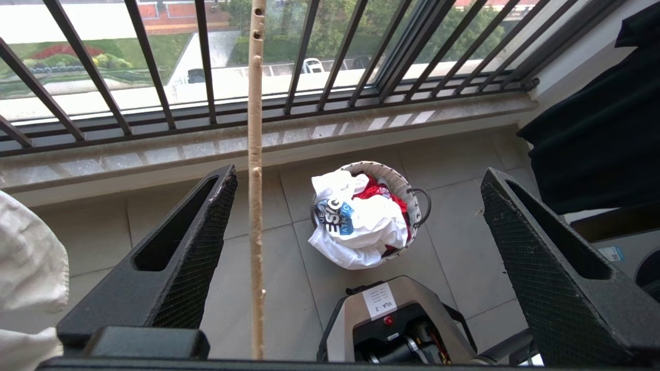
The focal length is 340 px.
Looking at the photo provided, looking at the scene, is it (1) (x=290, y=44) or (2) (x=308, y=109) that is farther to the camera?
(2) (x=308, y=109)

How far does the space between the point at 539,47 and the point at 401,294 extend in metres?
1.102

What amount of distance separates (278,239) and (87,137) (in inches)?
27.74

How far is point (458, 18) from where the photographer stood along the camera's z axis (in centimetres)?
101.5

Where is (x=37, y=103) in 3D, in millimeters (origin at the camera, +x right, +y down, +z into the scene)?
(-733, -213, 833)

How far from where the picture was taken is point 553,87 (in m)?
1.470

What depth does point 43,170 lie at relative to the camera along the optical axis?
948 mm

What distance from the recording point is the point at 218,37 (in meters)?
0.809

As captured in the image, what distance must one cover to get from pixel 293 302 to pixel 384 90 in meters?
0.870

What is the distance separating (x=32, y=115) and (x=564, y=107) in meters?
1.525

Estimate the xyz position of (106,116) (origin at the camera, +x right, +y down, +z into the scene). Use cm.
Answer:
(-65.6, -21.2, 97.2)

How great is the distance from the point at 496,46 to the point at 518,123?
747 mm

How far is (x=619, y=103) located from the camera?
87.7 cm

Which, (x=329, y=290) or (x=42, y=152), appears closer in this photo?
(x=42, y=152)

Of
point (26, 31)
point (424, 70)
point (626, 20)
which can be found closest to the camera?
point (26, 31)

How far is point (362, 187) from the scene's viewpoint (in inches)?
44.65

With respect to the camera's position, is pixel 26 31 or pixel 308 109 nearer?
pixel 26 31

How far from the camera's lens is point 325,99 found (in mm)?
1155

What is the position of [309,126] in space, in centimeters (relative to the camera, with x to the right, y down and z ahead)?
(-8.1, -23.2, 124.0)

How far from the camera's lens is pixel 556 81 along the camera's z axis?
4.708ft

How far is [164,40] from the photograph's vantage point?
768 millimetres

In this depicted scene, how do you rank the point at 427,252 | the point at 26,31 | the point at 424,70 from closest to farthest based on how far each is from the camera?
the point at 26,31, the point at 424,70, the point at 427,252

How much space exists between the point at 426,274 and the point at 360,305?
0.476 m
